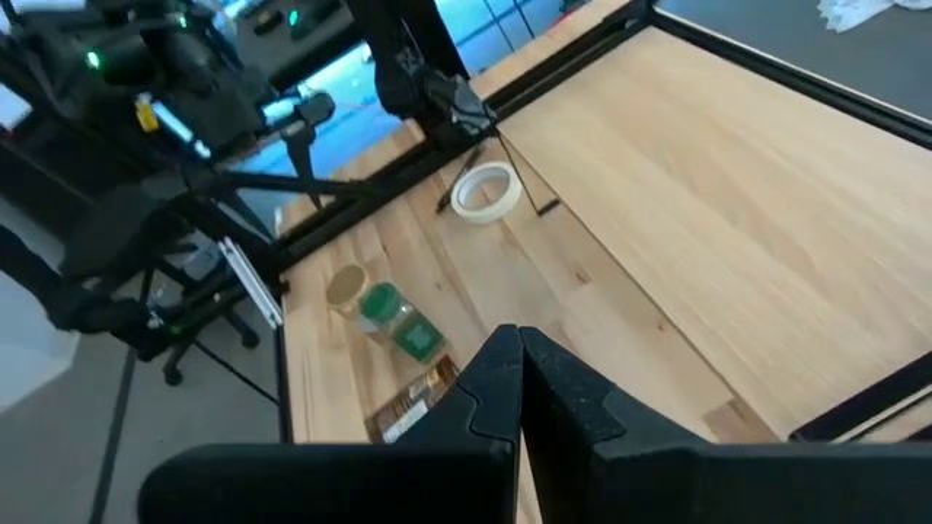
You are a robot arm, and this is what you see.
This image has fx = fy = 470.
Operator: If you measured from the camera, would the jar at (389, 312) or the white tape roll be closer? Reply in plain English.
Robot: Should be the jar.
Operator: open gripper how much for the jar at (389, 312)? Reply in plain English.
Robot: Around 4.0 cm, I'd say.
